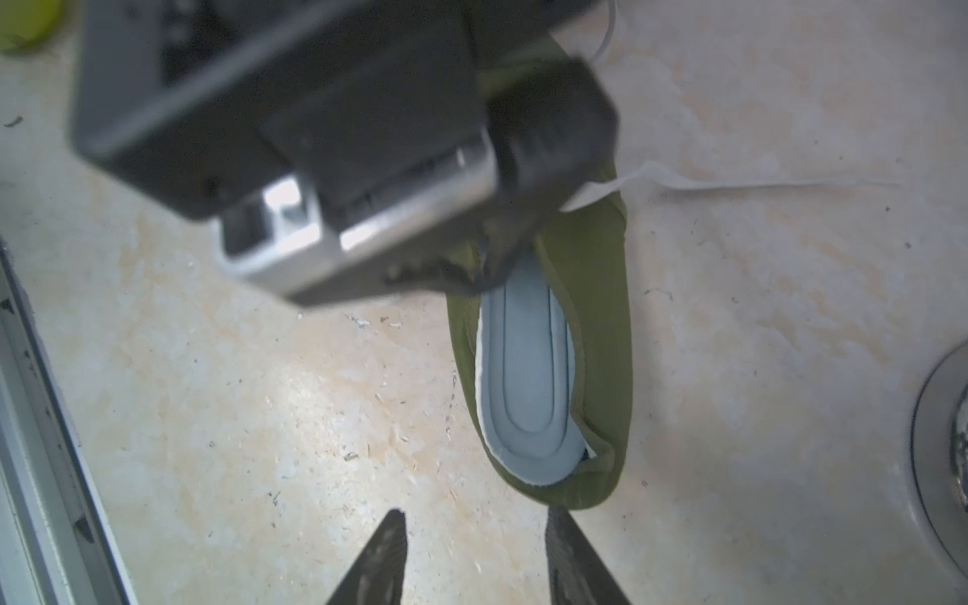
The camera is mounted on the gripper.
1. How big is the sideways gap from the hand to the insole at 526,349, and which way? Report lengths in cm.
right: 2.2 centimetres
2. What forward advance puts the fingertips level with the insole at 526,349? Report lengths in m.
~0.082 metres
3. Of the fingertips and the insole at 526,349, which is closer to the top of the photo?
the insole at 526,349
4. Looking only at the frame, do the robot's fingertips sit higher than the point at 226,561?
yes
